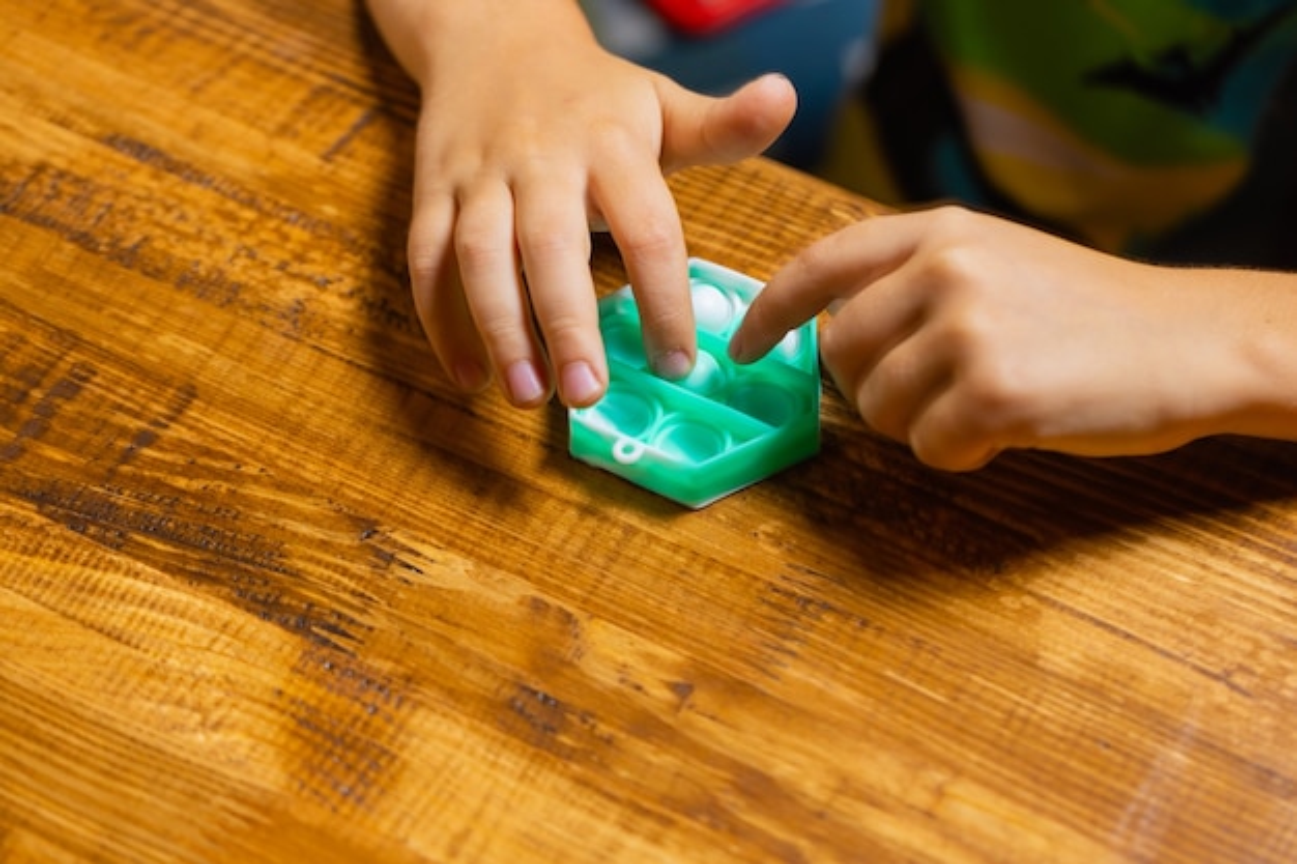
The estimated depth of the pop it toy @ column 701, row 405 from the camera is 53 cm.
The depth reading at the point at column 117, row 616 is 51 cm.
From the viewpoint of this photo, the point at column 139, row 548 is 52 cm away.
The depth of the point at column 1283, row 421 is 53 cm.
